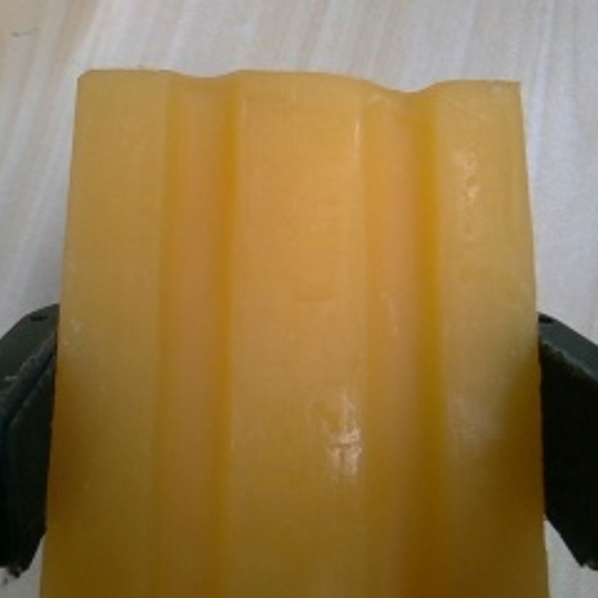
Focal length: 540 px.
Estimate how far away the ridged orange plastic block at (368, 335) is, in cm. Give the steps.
Real size ≈ 6.7 cm
Edges: (61, 335), (534, 335)
Size in pixels = 534 - 61 = 473 px
Depth = focal length * real size / size in pixels = 540 * 6.7 / 473 = 7.6 cm
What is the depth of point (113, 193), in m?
0.078
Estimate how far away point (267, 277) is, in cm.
7.5
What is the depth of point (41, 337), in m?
0.080
